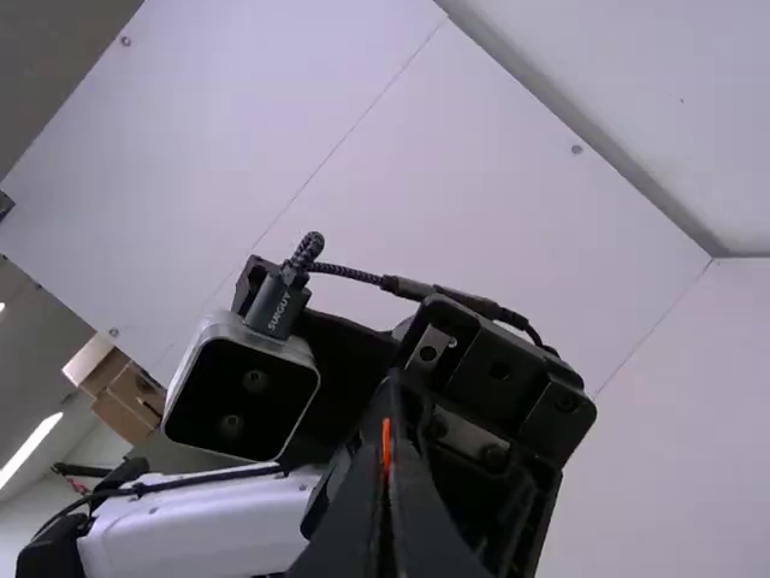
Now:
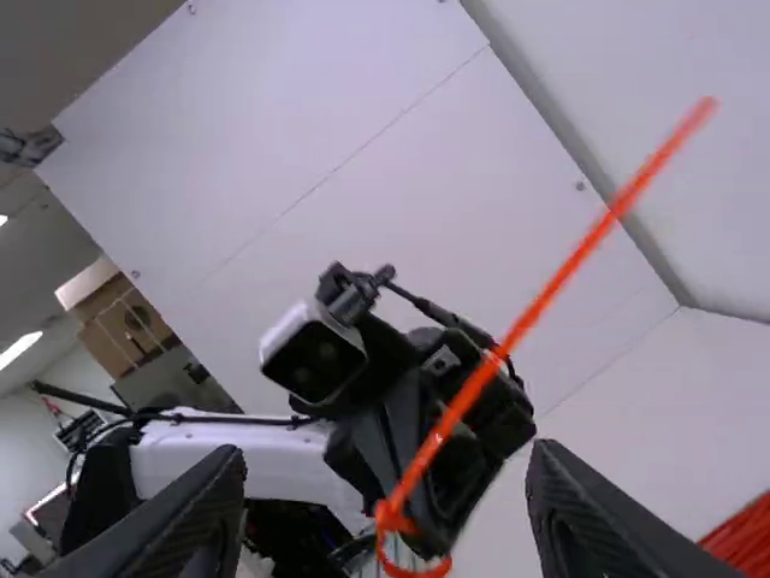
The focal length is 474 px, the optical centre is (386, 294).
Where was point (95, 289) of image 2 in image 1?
[101, 359]
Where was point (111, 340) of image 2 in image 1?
[126, 407]
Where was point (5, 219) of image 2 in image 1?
[3, 307]
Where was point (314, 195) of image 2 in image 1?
[289, 212]
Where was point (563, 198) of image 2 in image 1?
[559, 164]
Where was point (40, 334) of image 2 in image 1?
[60, 414]
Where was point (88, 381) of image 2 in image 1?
[115, 453]
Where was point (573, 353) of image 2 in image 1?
[604, 331]
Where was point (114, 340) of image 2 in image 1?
[129, 407]
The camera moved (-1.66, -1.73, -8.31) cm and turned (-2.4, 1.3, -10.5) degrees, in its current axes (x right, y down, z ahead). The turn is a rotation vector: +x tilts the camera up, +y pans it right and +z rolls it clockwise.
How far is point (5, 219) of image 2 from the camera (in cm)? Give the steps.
Same point in image 1: (3, 307)
Lens distortion: small
With the camera's turn undone = (3, 307) rotated by (2.4, -1.3, 10.5) degrees = (-10, 215)
Parallax in x = -10 - 5 = -15 px
Pixels from centre = -10 - 386 = -396 px
Depth = (focal length * move right - pixels from centre * move ahead) / parallax = (474 * (-1.66) - (-396) * (-8.31)) / (-15) = (-786.84 - 3290.76) / (-15) = -4077.6 / (-15) = 271.8 cm
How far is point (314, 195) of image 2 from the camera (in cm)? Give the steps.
Same point in image 1: (289, 212)
Lens distortion: small
With the camera's turn undone = (289, 212) rotated by (2.4, -1.3, 10.5) degrees = (296, 173)
Parallax in y = 173 - 195 = -22 px
Pixels from centre = 173 - 294 = -121 px
Depth = (focal length * move down - pixels from centre * move ahead) / parallax = (474 * (-1.73) - (-121) * (-8.31)) / (-22) = (-820.02 - 1005.51) / (-22) = -1825.53 / (-22) = 83.0 cm
